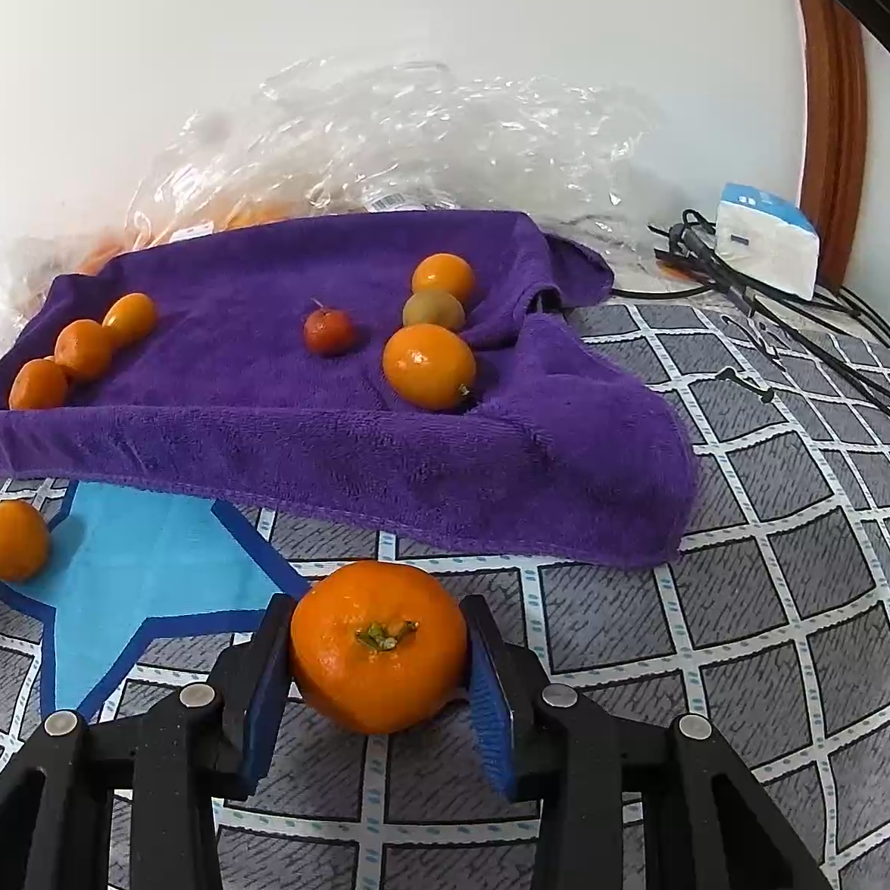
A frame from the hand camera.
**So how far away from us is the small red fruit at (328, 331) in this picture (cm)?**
Roughly 20.3 cm from the viewpoint.

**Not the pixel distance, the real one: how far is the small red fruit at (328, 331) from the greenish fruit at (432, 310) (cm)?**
~4.8 cm

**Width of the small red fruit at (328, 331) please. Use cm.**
Around 2.5 cm across.

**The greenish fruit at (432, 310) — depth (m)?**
Its depth is about 0.192 m.

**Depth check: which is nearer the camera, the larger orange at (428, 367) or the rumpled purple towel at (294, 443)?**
The rumpled purple towel is in front.

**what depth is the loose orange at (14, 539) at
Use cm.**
Close to 14.4 cm.

